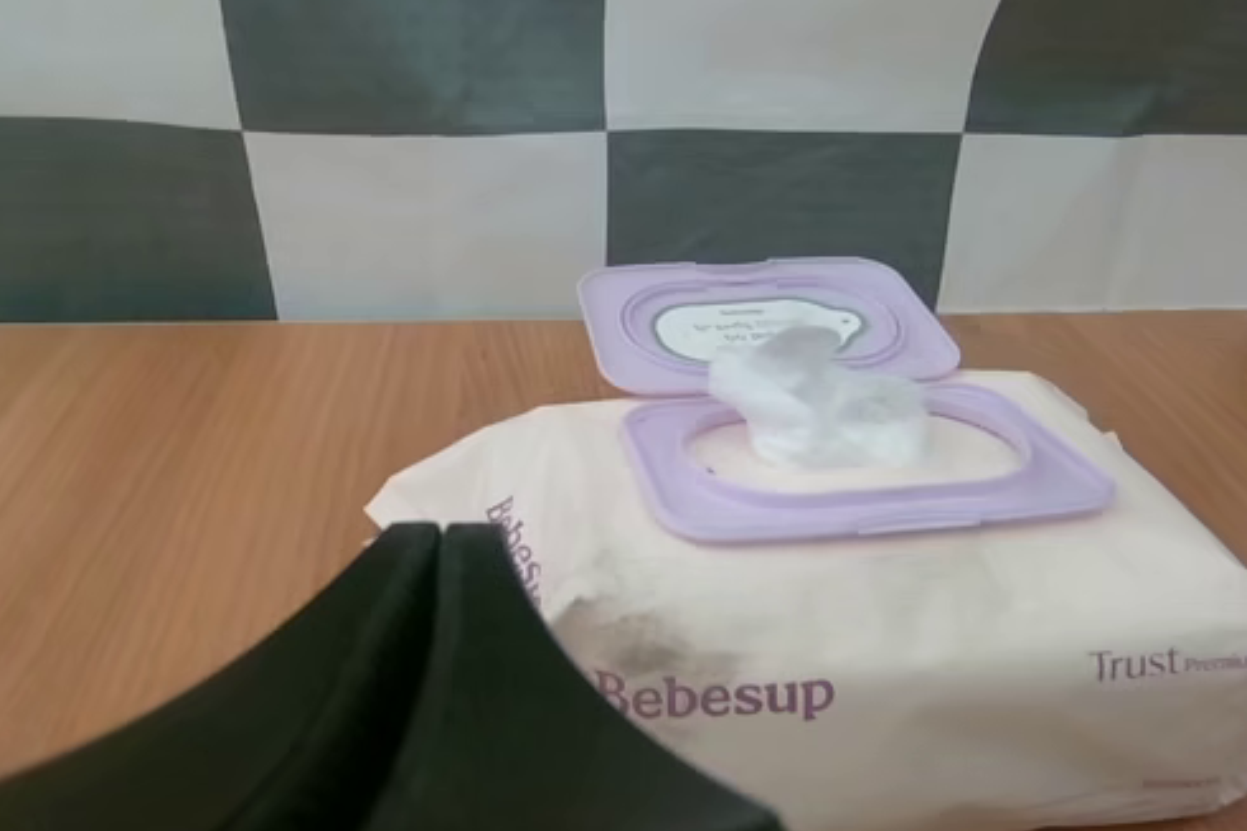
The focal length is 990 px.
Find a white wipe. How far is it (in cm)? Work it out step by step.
Pixel: (816, 407)
Endpoints: (717, 400), (923, 394)
Span in pixels = √((923 − 717)² + (400 − 394)²) = 206 px
Actual span ≈ 5.1 cm
Depth = focal length × actual span ÷ span in pixels = 990 × 5.1 ÷ 206 = 24.5 cm
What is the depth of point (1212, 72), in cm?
40.9
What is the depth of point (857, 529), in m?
0.220
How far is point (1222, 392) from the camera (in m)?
0.379
